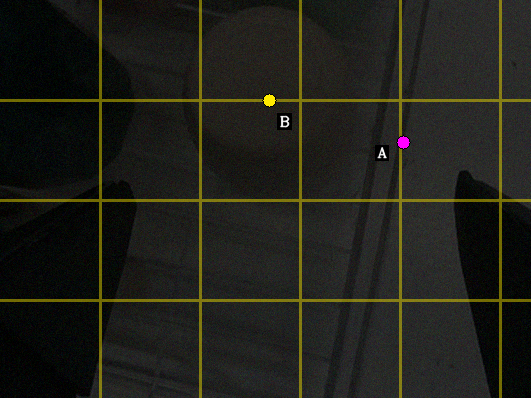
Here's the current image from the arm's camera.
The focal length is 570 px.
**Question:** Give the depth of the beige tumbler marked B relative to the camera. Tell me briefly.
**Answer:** Close to 18.5 centimetres.

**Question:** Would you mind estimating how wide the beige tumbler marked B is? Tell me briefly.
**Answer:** About 5.8 centimetres, judging by the image.

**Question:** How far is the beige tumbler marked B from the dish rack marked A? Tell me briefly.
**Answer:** About 16.7 centimetres apart.

